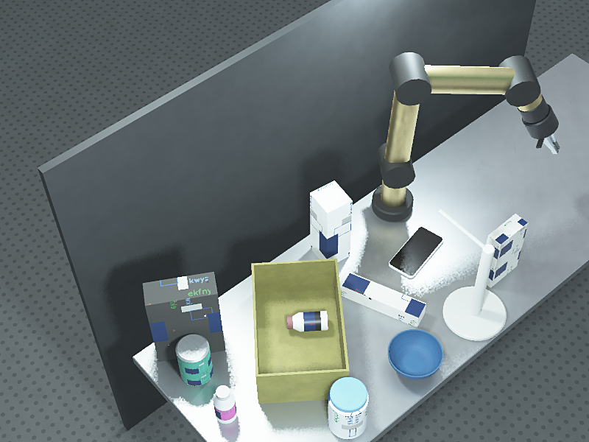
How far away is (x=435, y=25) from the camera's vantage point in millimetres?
2594

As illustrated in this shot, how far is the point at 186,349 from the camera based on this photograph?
2.130 meters

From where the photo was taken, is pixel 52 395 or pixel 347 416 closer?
pixel 347 416

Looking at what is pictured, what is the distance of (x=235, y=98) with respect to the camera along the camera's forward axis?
2.205 metres

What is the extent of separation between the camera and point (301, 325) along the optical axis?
2248 mm

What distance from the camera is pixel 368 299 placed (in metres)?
2.296

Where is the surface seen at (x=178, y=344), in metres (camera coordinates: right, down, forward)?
(-0.255, 0.271, 2.139)

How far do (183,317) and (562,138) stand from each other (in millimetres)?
1194

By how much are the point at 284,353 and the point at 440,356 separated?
356mm

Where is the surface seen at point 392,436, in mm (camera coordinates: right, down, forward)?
(278, 613, 2772)

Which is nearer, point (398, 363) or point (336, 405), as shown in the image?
point (336, 405)

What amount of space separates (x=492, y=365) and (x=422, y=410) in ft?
0.870

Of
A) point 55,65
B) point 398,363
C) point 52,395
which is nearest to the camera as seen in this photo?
point 398,363

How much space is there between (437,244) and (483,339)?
289 mm

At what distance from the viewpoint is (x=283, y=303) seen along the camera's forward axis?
2.331 meters

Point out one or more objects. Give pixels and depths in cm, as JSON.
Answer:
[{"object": "jar", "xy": [347, 408], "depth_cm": 200.8}, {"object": "box", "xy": [183, 312], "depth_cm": 210.5}]

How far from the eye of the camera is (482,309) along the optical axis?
2.295 metres

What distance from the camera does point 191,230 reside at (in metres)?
2.405
